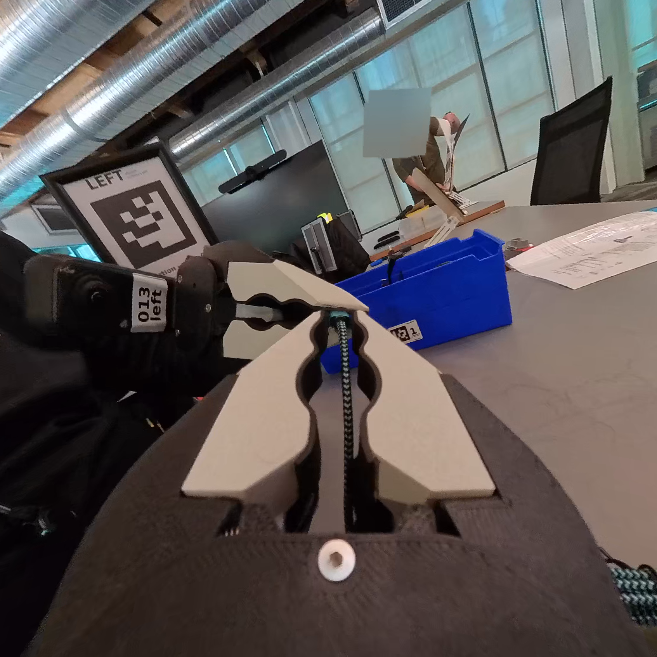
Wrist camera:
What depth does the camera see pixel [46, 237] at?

4.68 m

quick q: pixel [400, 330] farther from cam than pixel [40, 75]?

nope

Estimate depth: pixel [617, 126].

3.80 m

